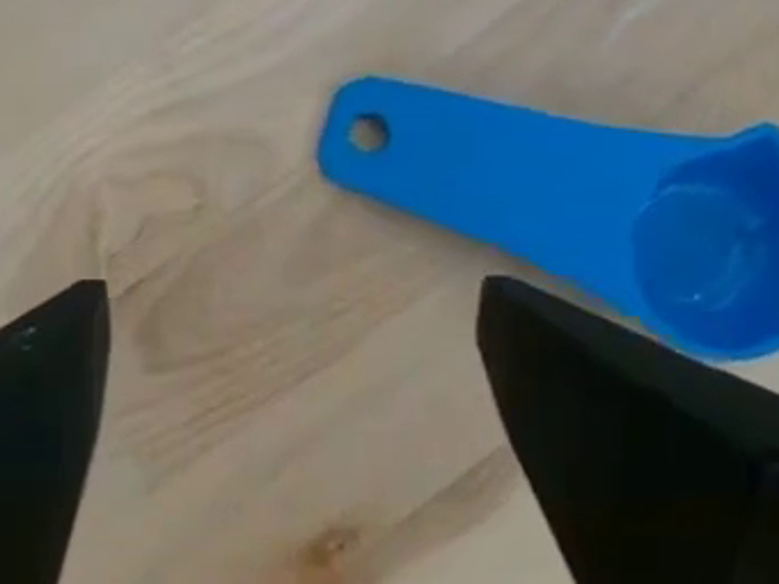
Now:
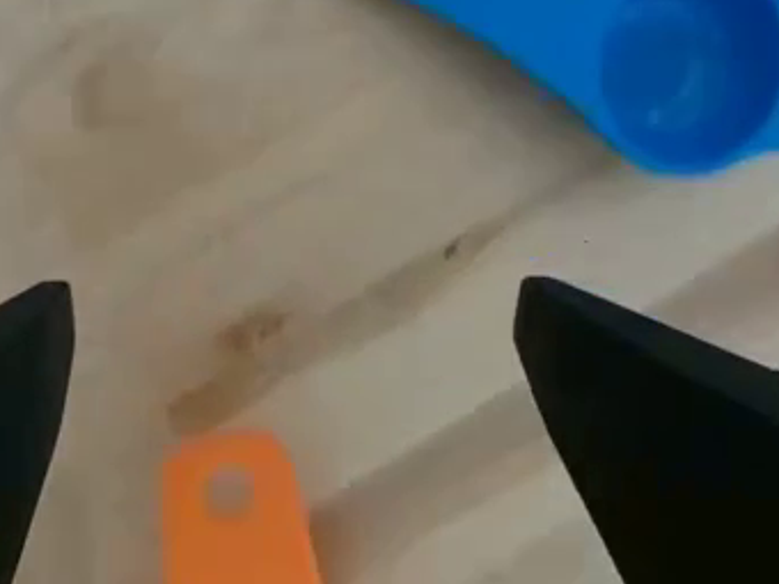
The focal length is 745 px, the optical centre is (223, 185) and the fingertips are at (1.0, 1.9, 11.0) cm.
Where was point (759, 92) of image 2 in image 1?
out of view
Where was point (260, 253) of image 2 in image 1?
[326, 473]
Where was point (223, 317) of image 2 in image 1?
[299, 535]
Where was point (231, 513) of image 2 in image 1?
out of view
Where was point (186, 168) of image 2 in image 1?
[248, 397]
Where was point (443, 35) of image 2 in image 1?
[475, 242]
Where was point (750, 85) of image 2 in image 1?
out of view
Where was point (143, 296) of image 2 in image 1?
[220, 523]
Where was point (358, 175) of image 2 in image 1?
[411, 385]
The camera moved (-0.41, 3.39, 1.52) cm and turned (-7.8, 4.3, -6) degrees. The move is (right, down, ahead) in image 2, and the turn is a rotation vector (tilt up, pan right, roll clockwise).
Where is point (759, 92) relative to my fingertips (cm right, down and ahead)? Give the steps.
Same point in image 1: out of view, so can't triangulate
Depth by eye ≈ 18.8 cm
Right of the camera ≈ 13.7 cm
Down from the camera ≈ -2.4 cm
Offset = (right, down, depth) - fingertips = (13.7, -2.4, 18.8) - (1.0, 1.9, 11.0) = (12.7, -4.3, 7.8) cm
Between the fingers? no
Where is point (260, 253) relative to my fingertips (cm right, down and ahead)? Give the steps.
Same point in image 1: (326, 473)
Lens distortion: small
With the camera's turn undone = (326, 473) rotated by (7.8, -4.3, 6) degrees = (242, 366)
Disparity in y = 366 - 253 = 113 px
Pixels from centre = 366 - 185 = 181 px
Depth = (focal length · move down - pixels from centre · move ahead) / disparity = (745 · 3.39 - 181 · 1.52) / 113 = (2525.55 - 275.12) / 113 = 2250.43 / 113 = 19.9 cm
Right of the camera = (x - centre x) · depth / focal length = (260 - 223) · 19.9 / 745 = 1.0 cm
Down from the camera = (y - centre y) · depth / focal length = (253 - 185) · 19.9 / 745 = 1.8 cm
Offset = (right, down, depth) - fingertips = (1.0, 1.8, 19.9) - (1.0, 1.9, 11.0) = (0.0, -0.1, 8.9) cm
Between the fingers? no
